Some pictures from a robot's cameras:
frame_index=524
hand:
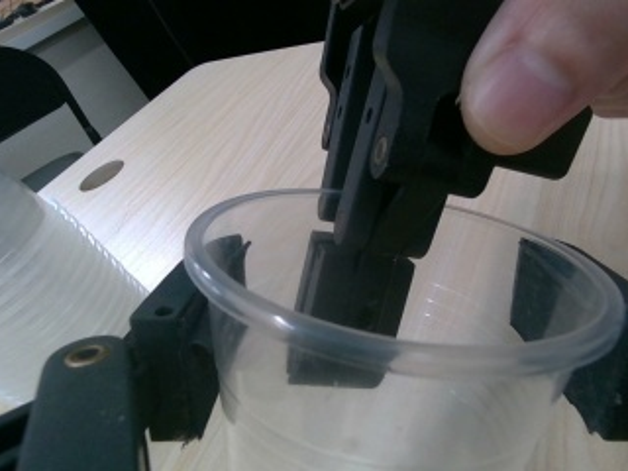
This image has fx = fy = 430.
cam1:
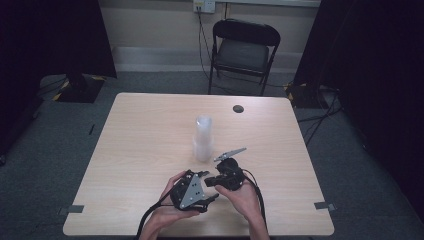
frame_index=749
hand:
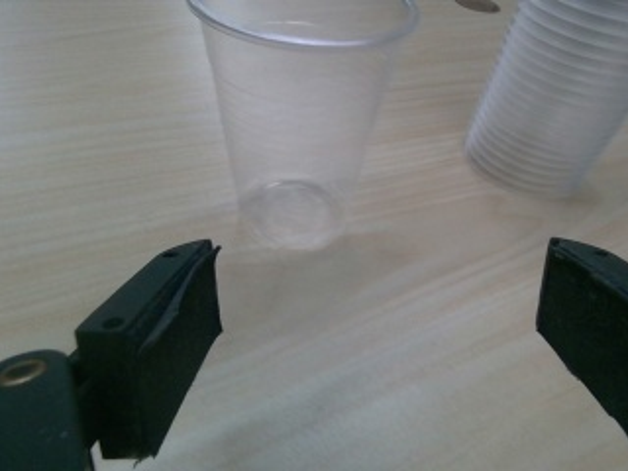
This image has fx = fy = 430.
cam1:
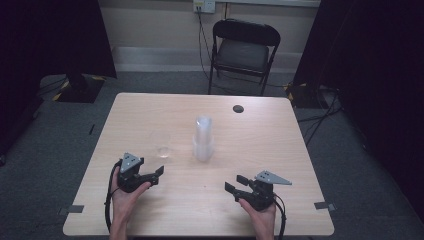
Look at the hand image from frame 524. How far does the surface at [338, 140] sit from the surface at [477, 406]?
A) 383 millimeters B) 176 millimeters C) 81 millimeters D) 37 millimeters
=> C
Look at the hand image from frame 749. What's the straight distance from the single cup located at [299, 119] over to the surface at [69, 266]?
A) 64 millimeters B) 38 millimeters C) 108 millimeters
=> C
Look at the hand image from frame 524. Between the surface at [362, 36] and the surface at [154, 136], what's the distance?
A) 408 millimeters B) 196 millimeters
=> A
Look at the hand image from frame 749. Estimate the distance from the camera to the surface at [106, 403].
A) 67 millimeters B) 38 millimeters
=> A
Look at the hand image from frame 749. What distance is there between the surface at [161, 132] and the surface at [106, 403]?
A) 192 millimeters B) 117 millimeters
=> A
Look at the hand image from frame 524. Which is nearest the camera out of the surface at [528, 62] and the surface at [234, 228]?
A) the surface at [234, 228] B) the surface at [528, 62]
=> B
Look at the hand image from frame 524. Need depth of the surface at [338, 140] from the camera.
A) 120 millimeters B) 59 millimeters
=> A
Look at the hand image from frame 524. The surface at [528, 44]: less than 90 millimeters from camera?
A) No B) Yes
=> B
